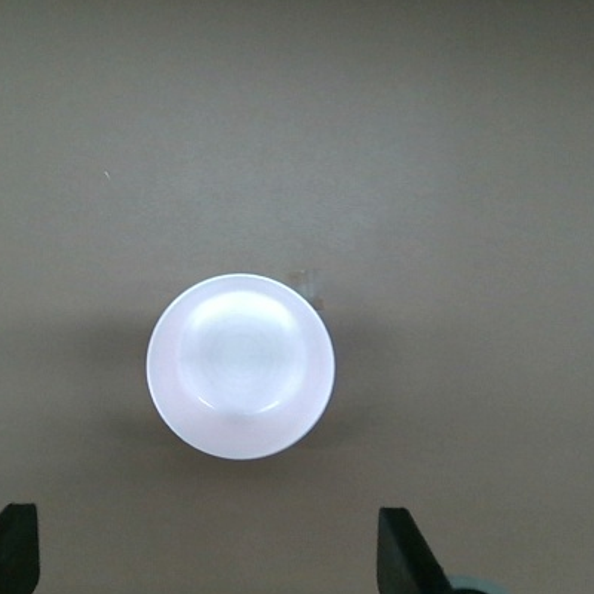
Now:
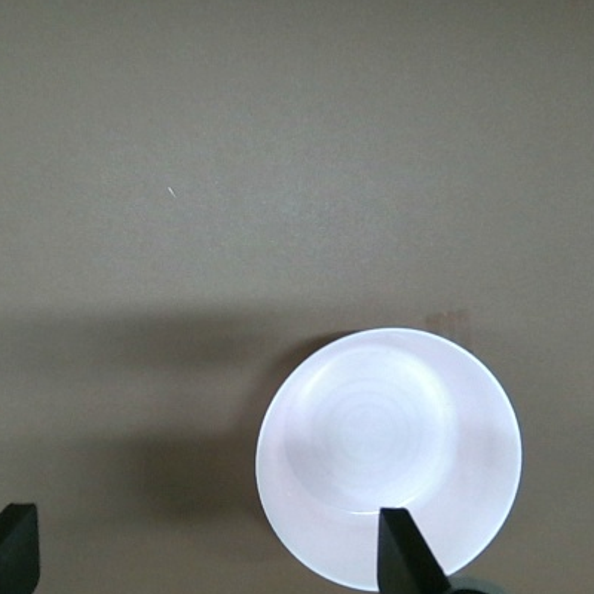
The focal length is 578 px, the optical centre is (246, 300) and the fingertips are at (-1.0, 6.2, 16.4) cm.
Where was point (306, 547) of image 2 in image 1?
[197, 437]
